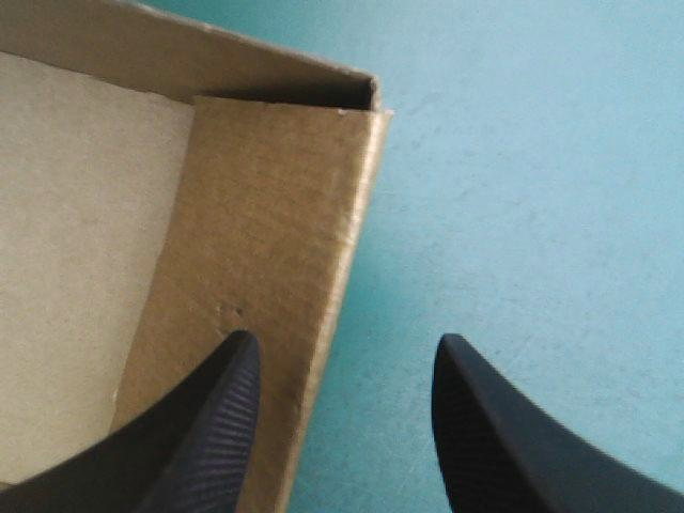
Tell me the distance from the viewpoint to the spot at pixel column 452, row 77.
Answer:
About 22.9 centimetres.
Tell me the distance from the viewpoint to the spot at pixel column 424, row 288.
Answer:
About 23.1 centimetres.
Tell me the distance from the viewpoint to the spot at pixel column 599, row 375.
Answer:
About 23.4 centimetres.
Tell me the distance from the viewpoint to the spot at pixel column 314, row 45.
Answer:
About 22.8 centimetres.
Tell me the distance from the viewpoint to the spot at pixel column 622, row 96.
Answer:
About 23.1 centimetres.
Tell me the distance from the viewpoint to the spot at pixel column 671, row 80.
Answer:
About 23.1 centimetres.
